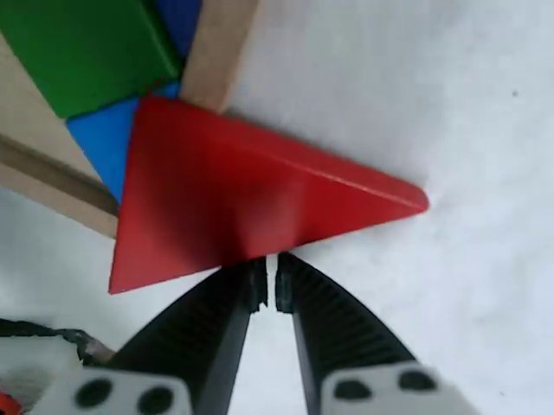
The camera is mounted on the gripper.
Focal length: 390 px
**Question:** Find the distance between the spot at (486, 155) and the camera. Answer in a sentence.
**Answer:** The spot at (486, 155) appears at a camera distance of 8.8cm.

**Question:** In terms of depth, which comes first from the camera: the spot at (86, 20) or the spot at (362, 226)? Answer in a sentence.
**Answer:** From the camera's viewpoint, the closer of the spot at (86, 20) and the spot at (362, 226) is the spot at (86, 20).

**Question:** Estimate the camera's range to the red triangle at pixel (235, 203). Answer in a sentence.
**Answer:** Measured from the camera, the red triangle at pixel (235, 203) is 10.0cm away.

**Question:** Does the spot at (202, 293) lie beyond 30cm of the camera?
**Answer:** no

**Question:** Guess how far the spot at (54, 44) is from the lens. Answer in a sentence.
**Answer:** The estimated depth of the spot at (54, 44) from the camera is 8.6cm.

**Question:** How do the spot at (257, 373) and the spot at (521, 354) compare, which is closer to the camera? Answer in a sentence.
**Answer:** Between the spot at (257, 373) and the spot at (521, 354), the lens is nearest to the spot at (521, 354).

